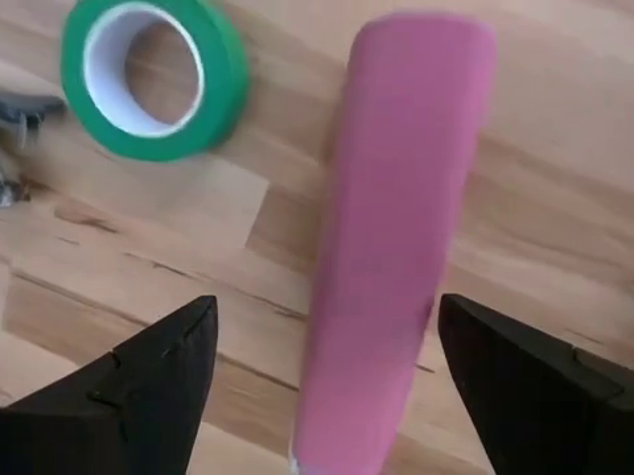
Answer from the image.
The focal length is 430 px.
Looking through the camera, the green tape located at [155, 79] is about 166 millimetres away.
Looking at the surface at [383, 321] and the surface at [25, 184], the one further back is the surface at [25, 184].
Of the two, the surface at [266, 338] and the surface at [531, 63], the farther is the surface at [266, 338].
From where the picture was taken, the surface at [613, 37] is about 148 millimetres away.
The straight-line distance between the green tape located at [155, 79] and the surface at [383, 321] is 127 millimetres.
